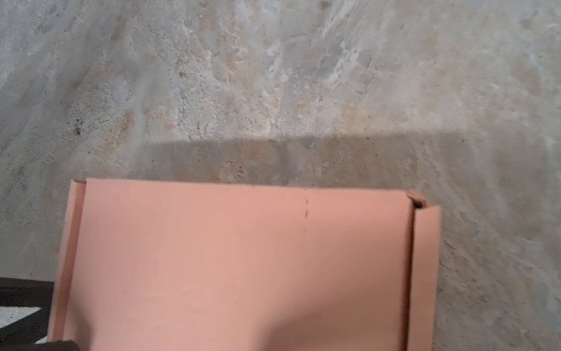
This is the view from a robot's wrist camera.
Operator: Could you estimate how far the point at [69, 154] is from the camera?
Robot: 247 mm or so.
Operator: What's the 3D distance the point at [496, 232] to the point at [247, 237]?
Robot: ~89 mm
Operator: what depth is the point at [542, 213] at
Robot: Looks like 104 mm.
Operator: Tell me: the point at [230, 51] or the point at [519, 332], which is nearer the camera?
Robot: It's the point at [519, 332].
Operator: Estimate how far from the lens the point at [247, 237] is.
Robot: Looks like 112 mm.
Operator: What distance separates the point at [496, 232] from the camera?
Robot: 110 mm.
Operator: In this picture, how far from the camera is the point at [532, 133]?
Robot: Estimated at 110 mm.
